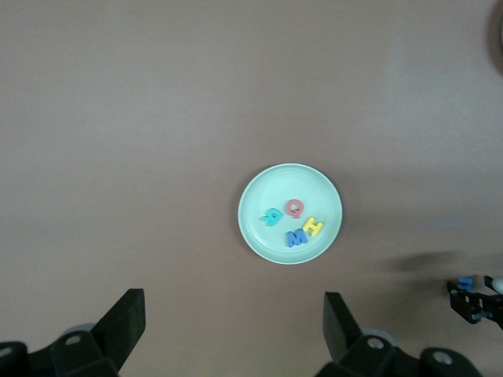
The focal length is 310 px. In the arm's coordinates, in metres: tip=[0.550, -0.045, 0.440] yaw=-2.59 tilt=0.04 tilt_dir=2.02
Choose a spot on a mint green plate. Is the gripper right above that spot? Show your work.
Mint green plate: pixel (285, 182)
Spot straight below the gripper: (249, 196)
Error right in the image ~ 0.070 m
Error up in the image ~ 0.025 m
Image right, in the arm's axes = (cos(yaw), sin(yaw)) = (cos(-2.59), sin(-2.59)) = (-0.852, -0.524)
Image up, in the arm's axes = (-sin(yaw), cos(yaw)) = (0.524, -0.852)
Move = error right * image right + error up * image up = 0.070 * (-0.852, -0.524) + 0.025 * (0.524, -0.852) = (-0.047, -0.058) m
New position = tip + move = (0.550, -0.045) + (-0.047, -0.058) = (0.503, -0.103) m
Distance to move = sqrt((-0.047)**2 + (-0.058)**2) = 0.075 m
Lined up (within 0.02 m)? 0.075 >= 0.02, so no
